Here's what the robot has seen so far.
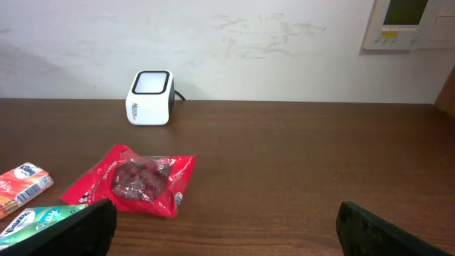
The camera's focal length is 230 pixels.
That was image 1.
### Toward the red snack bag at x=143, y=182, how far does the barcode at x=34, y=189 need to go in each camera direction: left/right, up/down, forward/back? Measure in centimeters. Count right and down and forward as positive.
[16.0, -1.7, -2.4]

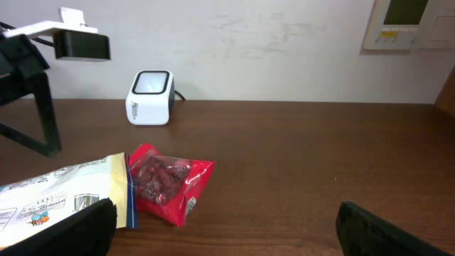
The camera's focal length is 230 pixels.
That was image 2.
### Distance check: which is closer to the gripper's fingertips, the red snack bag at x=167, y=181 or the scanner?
red snack bag

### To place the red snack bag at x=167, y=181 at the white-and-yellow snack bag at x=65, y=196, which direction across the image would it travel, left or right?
left

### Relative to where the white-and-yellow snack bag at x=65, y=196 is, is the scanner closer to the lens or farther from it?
farther

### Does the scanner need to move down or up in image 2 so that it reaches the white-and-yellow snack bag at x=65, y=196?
down

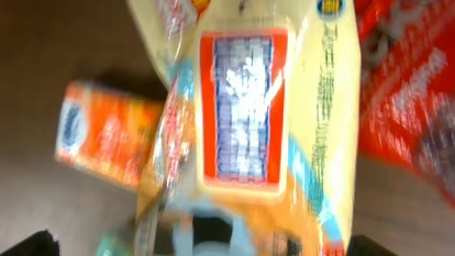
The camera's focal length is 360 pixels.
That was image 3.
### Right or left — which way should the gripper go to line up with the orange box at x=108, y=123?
left

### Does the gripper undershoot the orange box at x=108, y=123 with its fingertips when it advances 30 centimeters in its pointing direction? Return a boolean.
false

